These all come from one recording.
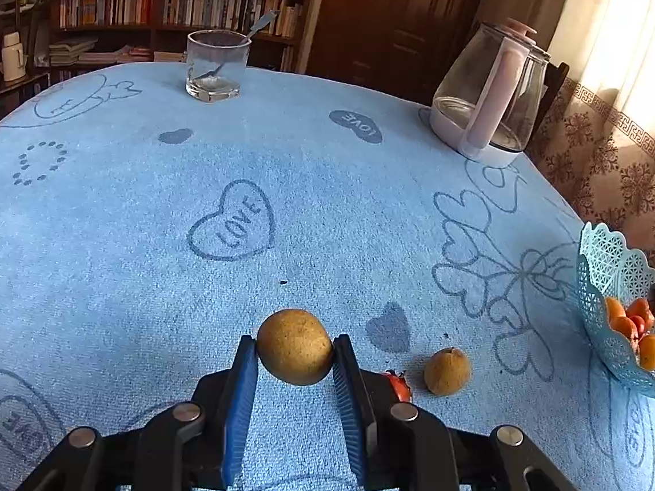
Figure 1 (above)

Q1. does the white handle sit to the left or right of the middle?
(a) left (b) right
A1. (b) right

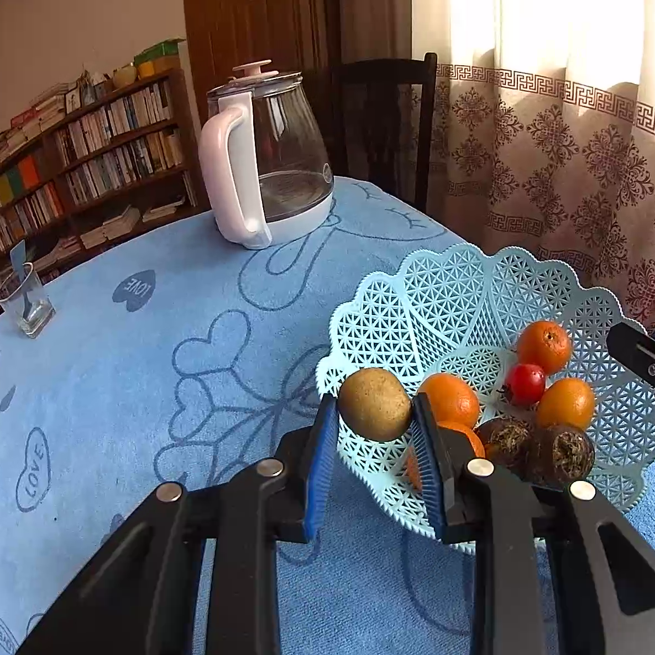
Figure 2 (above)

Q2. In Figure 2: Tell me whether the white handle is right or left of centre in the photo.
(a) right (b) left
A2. (b) left

